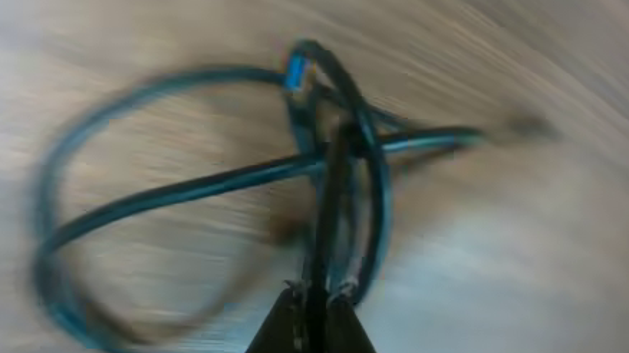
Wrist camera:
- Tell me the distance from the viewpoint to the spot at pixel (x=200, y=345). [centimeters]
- 23.7 cm
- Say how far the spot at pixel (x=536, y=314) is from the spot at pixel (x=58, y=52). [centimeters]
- 37.7 cm
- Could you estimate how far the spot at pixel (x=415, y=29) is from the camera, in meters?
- 0.242 m
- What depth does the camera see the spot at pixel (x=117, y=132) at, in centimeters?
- 18.8 cm
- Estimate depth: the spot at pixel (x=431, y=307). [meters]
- 0.313 m
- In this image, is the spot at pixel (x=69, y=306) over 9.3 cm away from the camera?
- yes
